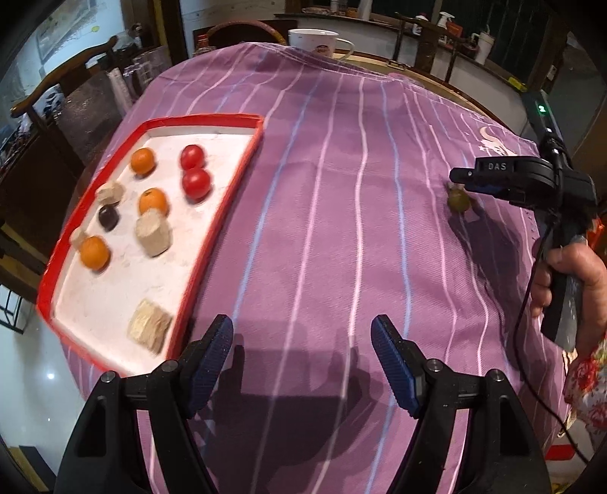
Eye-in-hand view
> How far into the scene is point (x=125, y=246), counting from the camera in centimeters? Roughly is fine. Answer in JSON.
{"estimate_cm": 19}
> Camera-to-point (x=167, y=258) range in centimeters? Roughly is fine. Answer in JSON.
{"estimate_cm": 18}
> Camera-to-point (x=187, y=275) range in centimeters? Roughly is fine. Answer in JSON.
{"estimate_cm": 18}
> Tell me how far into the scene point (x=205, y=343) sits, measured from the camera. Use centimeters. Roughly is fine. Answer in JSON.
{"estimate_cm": 9}
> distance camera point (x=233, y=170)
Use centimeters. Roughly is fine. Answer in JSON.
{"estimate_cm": 23}
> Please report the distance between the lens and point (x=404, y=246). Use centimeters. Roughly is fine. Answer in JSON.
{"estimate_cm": 20}
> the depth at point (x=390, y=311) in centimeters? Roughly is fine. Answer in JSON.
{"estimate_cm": 17}
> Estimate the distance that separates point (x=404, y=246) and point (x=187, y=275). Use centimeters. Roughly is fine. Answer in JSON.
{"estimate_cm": 19}
